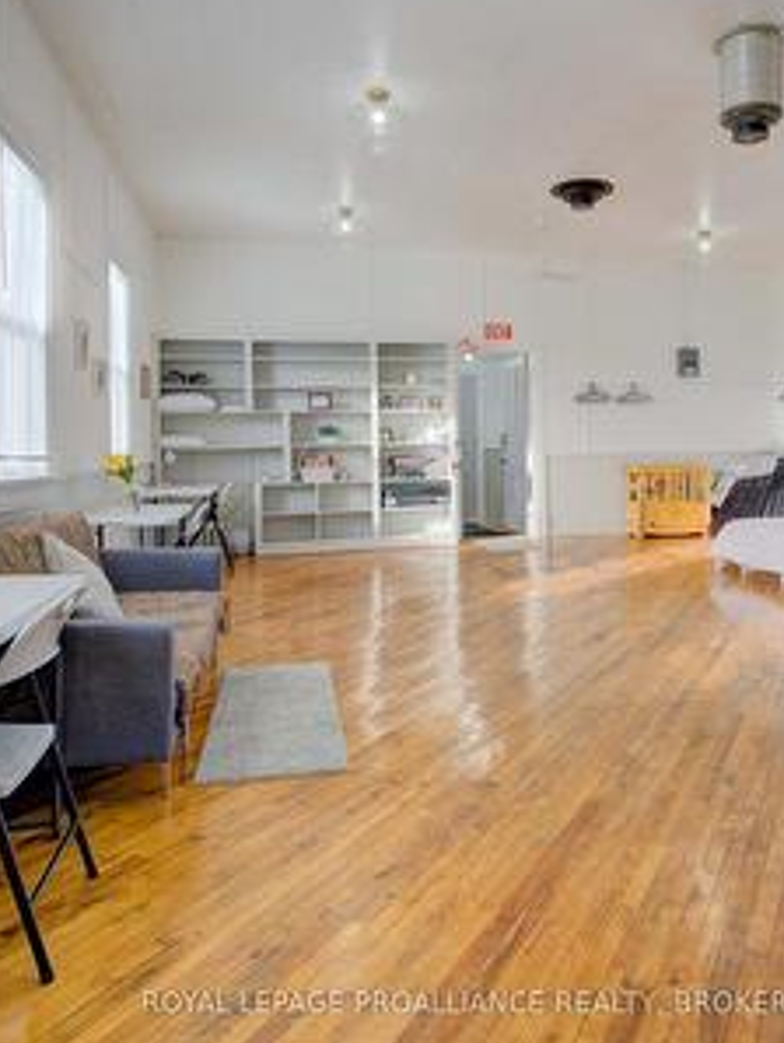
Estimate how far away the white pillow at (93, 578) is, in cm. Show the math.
Endpoints: (51, 532), (107, 619)
Physical size: about 38.0 cm
Apparent size = sqrt((107 - 51)^2 + (619 - 532)^2) = 103 px
Focal length: about 860 px
Distance = focal length * physical size / apparent size = 860 * 38.0 / 103 = 317.3 cm
